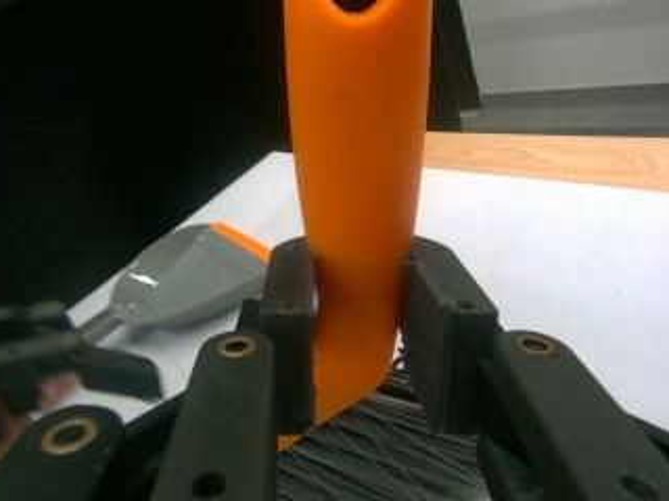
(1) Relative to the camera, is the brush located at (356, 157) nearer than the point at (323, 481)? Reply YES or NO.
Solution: YES.
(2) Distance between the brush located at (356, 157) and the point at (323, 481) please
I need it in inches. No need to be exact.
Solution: Roughly 9 in.
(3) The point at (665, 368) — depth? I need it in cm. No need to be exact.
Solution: Roughly 23 cm.
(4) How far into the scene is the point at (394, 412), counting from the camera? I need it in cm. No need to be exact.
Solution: Roughly 26 cm.
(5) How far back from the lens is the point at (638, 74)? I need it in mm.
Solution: Roughly 1542 mm.
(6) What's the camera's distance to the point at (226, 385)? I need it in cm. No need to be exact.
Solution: Roughly 6 cm.
